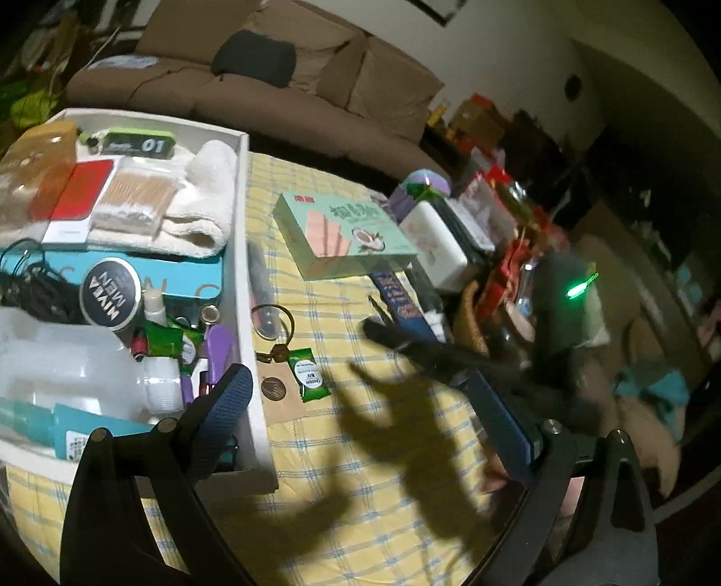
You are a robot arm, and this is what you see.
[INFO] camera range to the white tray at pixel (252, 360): 14.5 cm
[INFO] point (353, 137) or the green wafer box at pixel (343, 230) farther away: Point (353, 137)
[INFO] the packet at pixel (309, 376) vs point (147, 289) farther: The packet at pixel (309, 376)
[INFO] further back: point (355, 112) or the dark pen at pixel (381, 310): Point (355, 112)
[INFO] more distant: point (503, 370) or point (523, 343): Point (523, 343)
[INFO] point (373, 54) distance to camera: 109.4 cm
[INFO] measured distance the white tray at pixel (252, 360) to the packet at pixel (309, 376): 12.5 cm
